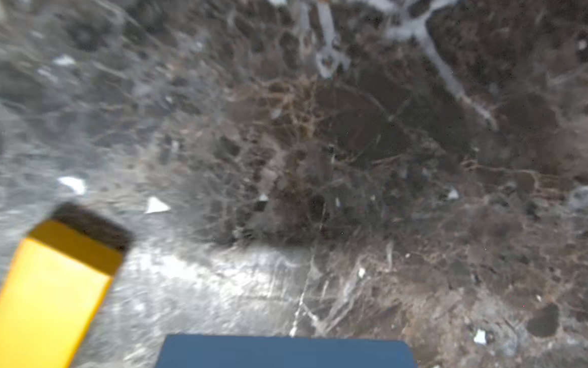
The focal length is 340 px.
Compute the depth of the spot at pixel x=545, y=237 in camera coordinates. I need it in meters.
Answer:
0.138 m
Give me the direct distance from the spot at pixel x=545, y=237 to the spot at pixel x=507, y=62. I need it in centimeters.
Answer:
6.8 cm
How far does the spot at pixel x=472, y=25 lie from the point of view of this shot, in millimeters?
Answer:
113 mm
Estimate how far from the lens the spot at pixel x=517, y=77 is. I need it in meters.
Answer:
0.120 m
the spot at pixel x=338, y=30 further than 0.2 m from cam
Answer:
no
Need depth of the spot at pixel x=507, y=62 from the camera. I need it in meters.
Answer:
0.118 m
